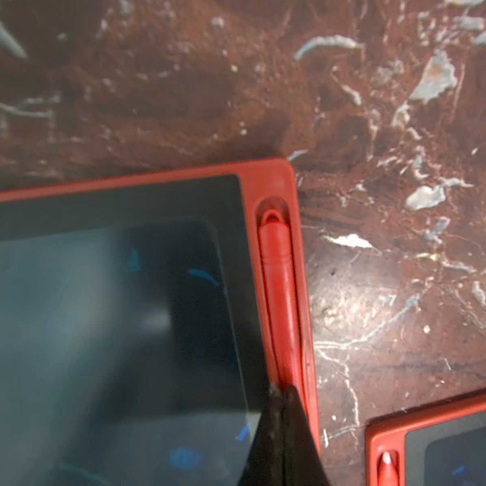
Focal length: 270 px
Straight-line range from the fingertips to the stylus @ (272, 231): 2 inches.
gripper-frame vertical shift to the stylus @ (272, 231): Up by 2 inches.
